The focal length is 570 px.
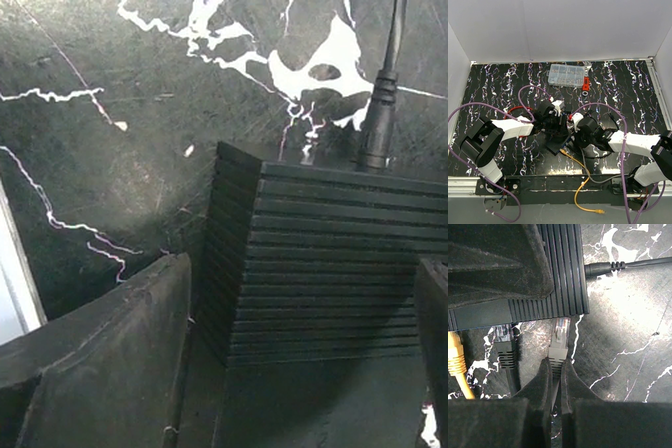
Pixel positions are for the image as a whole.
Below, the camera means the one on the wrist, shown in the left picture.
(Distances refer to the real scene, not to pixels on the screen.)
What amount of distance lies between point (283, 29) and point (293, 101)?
0.02m

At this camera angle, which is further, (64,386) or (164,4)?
(164,4)

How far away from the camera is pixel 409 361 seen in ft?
0.50

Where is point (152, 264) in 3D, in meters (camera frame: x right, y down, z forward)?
(-0.016, 0.009, 0.138)

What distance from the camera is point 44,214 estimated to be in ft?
0.46

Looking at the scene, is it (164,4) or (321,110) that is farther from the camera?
(321,110)

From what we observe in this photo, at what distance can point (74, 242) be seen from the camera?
14.5cm

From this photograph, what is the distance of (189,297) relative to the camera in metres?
0.15

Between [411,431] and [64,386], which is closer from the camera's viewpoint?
[64,386]

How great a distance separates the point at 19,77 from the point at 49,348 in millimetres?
67

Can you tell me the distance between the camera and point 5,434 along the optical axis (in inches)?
2.53

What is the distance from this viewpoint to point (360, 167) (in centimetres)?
14.6

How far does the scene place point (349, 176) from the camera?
0.14 meters

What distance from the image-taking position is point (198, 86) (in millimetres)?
144

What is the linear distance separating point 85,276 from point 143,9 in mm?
66

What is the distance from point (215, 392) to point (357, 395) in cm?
3.9

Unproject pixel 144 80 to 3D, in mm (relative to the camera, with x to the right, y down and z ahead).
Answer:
(-18, -34, 139)
